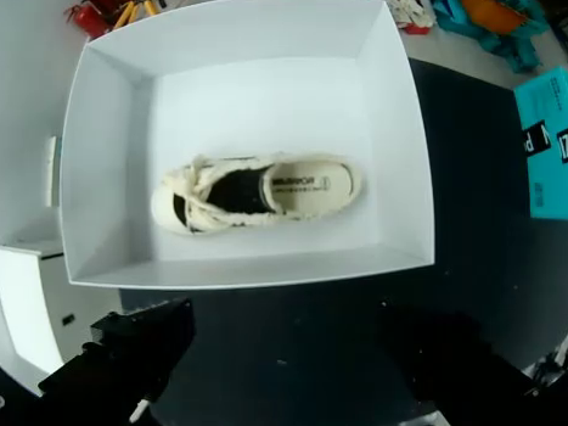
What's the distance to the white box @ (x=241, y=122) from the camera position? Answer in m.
From where the picture was taken, the white box @ (x=241, y=122) is about 0.340 meters away.

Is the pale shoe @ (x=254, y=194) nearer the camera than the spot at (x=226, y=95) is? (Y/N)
Y

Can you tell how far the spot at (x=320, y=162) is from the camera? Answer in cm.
From where the picture was taken, the spot at (x=320, y=162) is about 31.3 centimeters away.

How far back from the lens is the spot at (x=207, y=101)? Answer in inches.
The spot at (x=207, y=101) sits 13.4 inches from the camera.

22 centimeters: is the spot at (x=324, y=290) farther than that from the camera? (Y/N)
Y

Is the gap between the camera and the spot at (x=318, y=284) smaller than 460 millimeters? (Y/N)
Y

